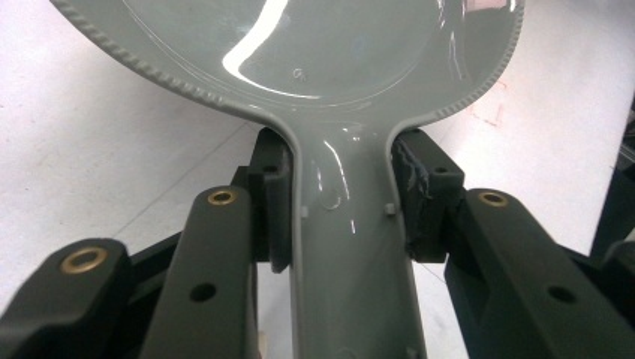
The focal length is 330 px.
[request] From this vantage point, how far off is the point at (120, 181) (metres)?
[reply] 0.15 metres.
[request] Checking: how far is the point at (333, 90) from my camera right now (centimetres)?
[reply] 12 centimetres.
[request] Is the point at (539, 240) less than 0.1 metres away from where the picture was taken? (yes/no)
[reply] Yes.
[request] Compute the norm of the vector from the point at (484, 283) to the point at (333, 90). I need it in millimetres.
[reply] 81 millimetres.
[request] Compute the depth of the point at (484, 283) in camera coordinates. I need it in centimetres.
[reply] 7 centimetres.
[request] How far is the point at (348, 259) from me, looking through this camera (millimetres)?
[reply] 84 millimetres.
